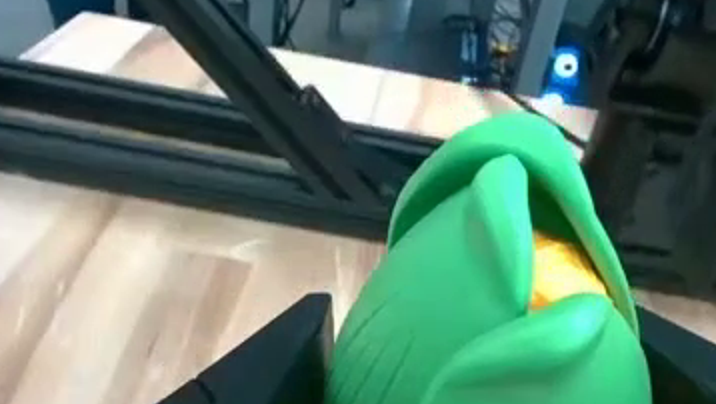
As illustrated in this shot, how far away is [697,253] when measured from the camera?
0.336ft

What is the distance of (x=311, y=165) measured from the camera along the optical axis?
0.964 feet

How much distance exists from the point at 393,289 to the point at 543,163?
2.6cm

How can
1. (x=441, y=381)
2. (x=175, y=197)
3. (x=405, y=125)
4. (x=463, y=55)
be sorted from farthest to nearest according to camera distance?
(x=463, y=55)
(x=405, y=125)
(x=175, y=197)
(x=441, y=381)

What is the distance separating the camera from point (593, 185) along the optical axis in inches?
11.73

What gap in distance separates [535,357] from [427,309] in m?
0.02

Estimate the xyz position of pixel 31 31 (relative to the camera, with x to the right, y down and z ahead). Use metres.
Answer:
(-1.039, -0.548, 2.179)

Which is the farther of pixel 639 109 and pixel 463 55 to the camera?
pixel 463 55

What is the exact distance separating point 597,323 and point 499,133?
32mm

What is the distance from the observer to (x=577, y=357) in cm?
6.9

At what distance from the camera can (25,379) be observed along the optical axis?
0.23 metres

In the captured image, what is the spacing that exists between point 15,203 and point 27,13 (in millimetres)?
2267

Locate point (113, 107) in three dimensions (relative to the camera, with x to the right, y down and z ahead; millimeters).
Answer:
(-125, -49, 349)

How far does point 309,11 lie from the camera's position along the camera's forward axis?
243.0 cm

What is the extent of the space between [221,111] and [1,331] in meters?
0.15

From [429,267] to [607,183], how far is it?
0.23 m

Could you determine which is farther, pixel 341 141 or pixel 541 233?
pixel 341 141

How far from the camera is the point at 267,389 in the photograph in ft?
0.23

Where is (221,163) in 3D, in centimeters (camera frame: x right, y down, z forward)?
(-6.4, -1.8, 31.6)

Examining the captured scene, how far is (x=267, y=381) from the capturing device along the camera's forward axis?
2.90 inches

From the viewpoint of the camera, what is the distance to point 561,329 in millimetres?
69

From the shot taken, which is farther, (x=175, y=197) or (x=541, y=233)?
(x=175, y=197)

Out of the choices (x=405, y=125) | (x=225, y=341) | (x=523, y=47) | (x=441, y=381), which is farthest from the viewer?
(x=523, y=47)
